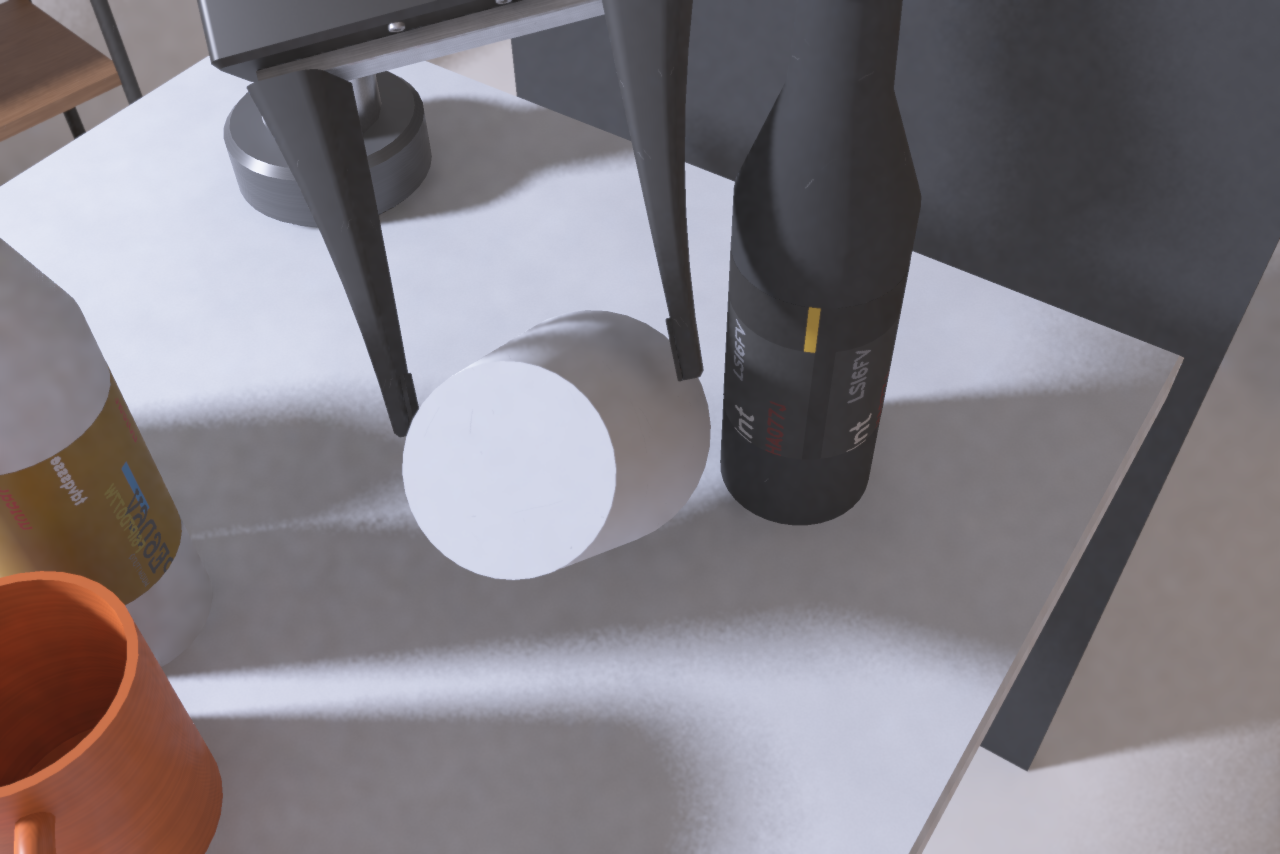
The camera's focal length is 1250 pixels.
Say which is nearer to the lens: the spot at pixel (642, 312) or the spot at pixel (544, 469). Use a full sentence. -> The nearer to the camera, of the spot at pixel (642, 312) and the spot at pixel (544, 469), is the spot at pixel (544, 469).
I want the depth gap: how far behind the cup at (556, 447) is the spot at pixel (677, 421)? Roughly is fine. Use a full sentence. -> The range offset of the spot at pixel (677, 421) beyond the cup at (556, 447) is 0.06 meters.
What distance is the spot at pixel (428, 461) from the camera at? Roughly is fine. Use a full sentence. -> By my estimate, the spot at pixel (428, 461) is 0.34 meters from the camera.
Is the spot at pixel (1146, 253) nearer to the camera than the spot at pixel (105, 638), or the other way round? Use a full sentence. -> Comparing the spot at pixel (105, 638) with the spot at pixel (1146, 253), the nearer to the camera is the spot at pixel (105, 638).
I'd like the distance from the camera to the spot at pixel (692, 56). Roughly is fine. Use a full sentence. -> The depth of the spot at pixel (692, 56) is 0.88 meters.
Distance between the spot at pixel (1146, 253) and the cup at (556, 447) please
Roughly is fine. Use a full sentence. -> The spot at pixel (1146, 253) and the cup at (556, 447) are 0.56 meters apart.
